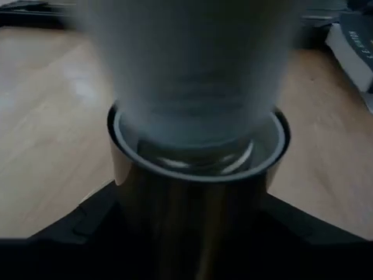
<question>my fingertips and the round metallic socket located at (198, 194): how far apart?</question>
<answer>5 centimeters</answer>
